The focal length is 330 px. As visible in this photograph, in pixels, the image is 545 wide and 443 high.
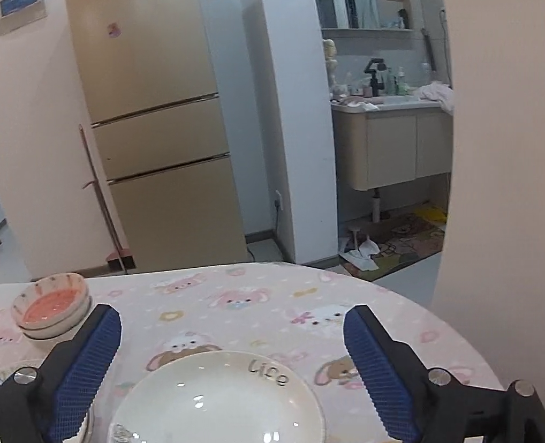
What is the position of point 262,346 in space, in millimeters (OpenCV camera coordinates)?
(-10, 154, 386)

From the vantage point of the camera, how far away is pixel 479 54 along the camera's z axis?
0.330 meters

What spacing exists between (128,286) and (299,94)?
1.102 metres

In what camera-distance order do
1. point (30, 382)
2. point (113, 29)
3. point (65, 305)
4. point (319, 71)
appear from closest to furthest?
point (30, 382) → point (65, 305) → point (113, 29) → point (319, 71)

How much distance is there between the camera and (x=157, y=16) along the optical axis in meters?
1.000

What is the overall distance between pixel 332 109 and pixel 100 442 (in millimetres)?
1519

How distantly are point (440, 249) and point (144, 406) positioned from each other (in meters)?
1.818

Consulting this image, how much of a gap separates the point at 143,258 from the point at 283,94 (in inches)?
37.08

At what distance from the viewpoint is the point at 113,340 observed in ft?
0.326

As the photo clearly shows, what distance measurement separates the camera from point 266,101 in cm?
151.7

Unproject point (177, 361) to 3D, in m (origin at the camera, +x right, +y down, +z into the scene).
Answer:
(-0.101, 0.155, 0.328)

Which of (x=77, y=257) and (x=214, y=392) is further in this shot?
(x=77, y=257)

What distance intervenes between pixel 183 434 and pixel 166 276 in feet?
1.032

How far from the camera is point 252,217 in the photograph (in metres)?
2.006

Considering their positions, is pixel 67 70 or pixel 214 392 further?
pixel 67 70

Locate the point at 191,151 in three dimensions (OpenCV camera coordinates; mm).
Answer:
(-313, -276, 1245)

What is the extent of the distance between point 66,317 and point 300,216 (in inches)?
51.59

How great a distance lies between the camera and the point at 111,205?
1.498m

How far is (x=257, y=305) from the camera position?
0.460 m

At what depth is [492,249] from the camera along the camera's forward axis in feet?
1.298

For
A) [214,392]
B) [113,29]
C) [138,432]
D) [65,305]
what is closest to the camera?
[138,432]

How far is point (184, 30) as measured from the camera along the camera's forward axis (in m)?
1.050
